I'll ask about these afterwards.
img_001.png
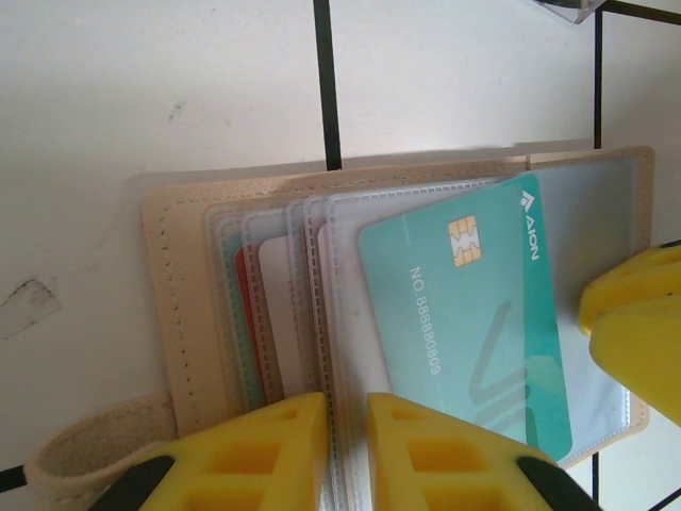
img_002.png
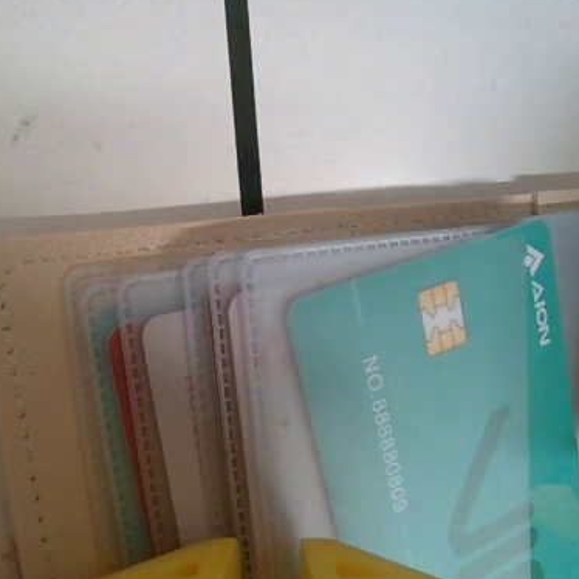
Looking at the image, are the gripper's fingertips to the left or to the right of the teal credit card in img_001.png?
left
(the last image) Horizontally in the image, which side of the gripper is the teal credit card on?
right
